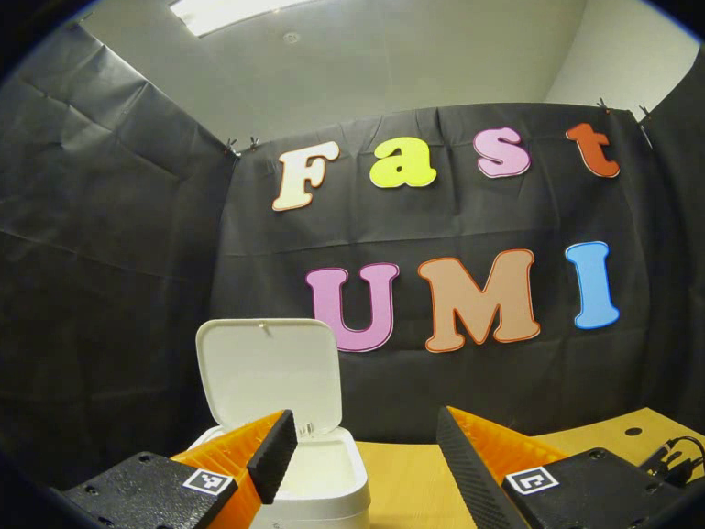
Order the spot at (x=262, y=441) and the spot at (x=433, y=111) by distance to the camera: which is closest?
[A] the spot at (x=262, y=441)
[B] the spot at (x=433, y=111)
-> [A] the spot at (x=262, y=441)
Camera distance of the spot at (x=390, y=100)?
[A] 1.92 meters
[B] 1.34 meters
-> [A] 1.92 meters
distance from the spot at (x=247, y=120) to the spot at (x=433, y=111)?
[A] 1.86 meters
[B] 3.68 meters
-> [A] 1.86 meters
